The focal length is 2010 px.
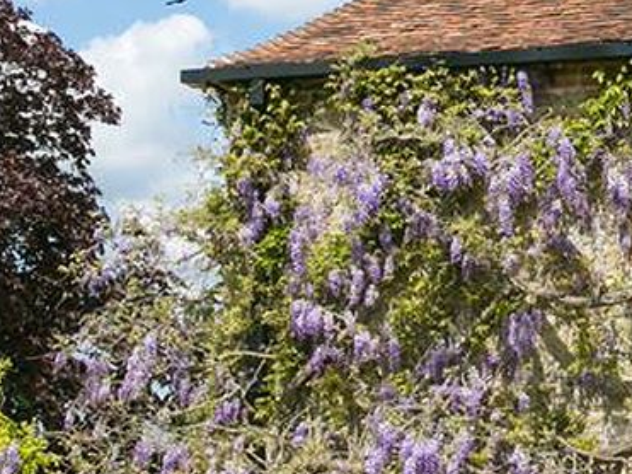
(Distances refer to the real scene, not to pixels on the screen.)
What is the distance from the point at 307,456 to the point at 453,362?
111 cm

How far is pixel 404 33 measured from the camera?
13.7 meters

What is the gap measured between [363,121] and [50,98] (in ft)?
49.4

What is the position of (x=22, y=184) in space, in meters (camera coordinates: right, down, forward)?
(-3.71, -0.66, 25.80)

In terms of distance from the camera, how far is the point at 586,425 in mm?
12752

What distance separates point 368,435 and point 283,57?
8.93ft

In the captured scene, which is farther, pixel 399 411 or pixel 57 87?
pixel 57 87

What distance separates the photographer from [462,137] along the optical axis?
1306 cm

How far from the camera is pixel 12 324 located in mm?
26276

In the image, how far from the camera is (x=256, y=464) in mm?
13076

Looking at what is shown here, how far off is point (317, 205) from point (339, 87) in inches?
31.5

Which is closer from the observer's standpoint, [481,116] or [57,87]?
[481,116]

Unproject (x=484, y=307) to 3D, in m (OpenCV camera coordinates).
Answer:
(1.10, 0.46, 13.02)

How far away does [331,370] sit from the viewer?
43.0 feet

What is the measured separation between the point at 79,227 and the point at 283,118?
44.1 ft

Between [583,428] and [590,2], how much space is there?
292 centimetres

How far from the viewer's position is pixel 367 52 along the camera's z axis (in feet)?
43.7

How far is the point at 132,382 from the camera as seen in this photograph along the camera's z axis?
13.4 metres

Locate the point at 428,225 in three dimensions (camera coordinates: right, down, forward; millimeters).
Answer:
(733, -72, 13075)

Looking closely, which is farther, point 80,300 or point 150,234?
point 80,300

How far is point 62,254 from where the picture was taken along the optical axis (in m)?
26.9
